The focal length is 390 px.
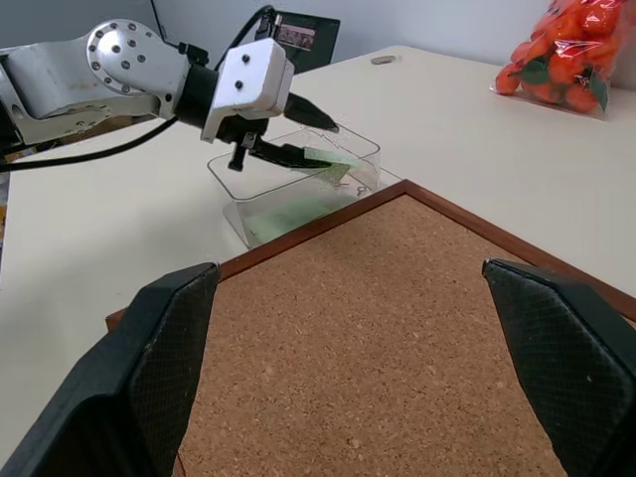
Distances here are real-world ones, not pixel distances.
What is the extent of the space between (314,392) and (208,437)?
6.2cm

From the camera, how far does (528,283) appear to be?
8.2 centimetres

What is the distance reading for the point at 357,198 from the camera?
385 millimetres

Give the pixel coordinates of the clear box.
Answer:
(238,199)

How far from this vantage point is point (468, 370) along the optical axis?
22.0cm

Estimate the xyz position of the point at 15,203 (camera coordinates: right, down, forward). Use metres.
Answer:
(-0.374, -0.043, 0.485)

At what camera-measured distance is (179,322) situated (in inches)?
2.88

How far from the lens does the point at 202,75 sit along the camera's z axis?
0.306 metres

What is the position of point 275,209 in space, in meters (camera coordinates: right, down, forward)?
(-0.034, -0.026, 0.362)

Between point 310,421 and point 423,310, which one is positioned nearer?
point 310,421

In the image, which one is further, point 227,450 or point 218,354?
point 218,354

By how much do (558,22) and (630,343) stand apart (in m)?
0.583

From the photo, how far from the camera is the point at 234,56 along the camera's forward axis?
0.928ft

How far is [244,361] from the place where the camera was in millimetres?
247

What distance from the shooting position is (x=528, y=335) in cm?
8.2

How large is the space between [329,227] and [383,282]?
0.277 feet

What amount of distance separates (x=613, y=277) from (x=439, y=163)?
0.206 meters

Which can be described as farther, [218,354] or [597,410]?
[218,354]
